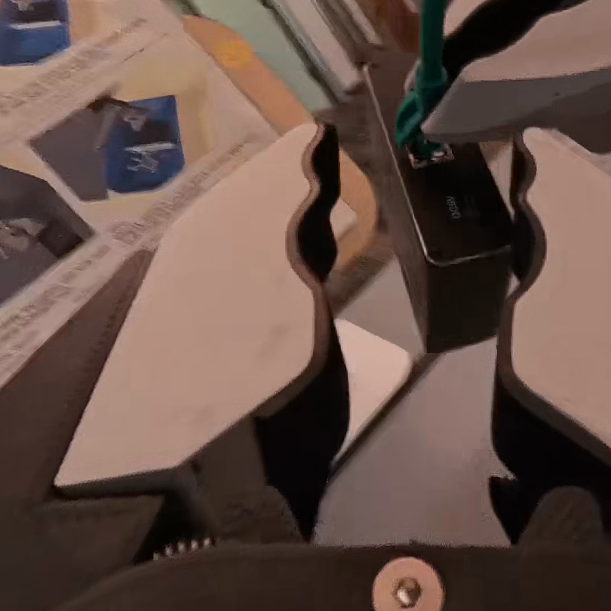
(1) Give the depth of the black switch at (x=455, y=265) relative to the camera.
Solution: 15.9 cm
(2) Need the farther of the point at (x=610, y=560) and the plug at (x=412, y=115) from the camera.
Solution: the plug at (x=412, y=115)
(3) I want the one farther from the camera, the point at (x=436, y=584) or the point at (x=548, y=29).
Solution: the point at (x=548, y=29)
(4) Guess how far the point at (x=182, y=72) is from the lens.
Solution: 46.1 cm
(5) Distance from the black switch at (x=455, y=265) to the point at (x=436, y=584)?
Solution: 11.2 cm
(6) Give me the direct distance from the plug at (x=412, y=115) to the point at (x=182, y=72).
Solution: 34.4 cm
